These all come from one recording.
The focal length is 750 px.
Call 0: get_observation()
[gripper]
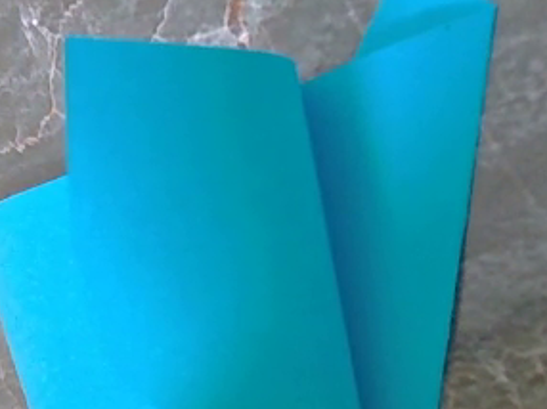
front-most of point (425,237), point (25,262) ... point (425,237)
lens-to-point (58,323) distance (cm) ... 10.4
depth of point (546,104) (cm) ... 6.2
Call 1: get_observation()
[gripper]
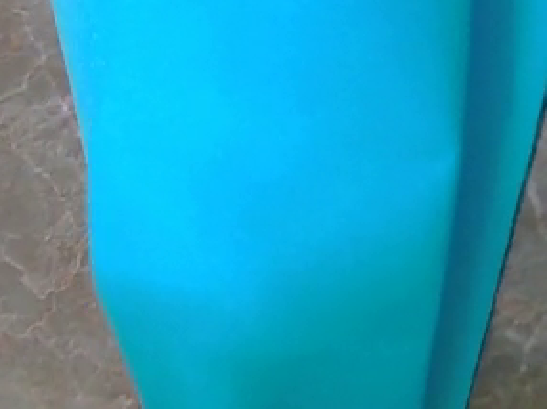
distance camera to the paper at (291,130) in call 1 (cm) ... 7.6
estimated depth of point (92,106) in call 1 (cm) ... 9.9
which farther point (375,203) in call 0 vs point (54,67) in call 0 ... point (54,67) in call 0
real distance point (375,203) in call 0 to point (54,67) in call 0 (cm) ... 4.9
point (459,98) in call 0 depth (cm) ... 6.6
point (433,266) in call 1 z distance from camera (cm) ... 7.1
